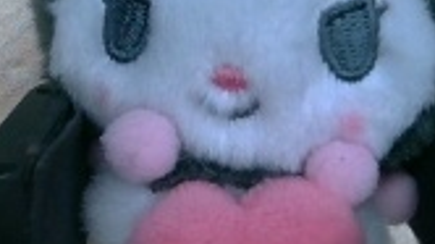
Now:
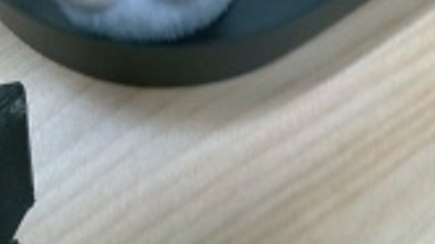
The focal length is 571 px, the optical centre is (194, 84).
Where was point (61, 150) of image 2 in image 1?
out of view
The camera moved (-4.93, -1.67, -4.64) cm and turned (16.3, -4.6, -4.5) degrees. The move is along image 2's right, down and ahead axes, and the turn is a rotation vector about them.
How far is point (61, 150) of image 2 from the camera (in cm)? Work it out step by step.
Same point in image 1: out of view, so can't triangulate
Depth: about 17.8 cm
